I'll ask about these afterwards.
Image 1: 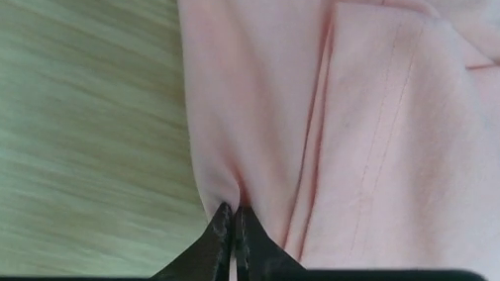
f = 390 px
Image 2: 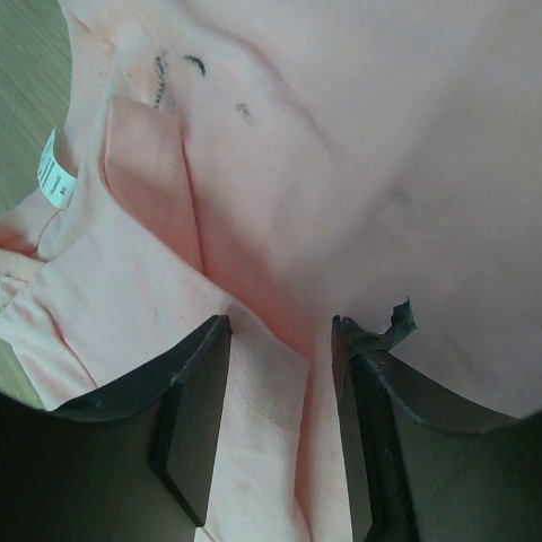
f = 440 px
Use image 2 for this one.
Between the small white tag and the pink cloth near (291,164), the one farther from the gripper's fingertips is the small white tag.
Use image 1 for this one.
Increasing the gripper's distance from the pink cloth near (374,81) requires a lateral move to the left.
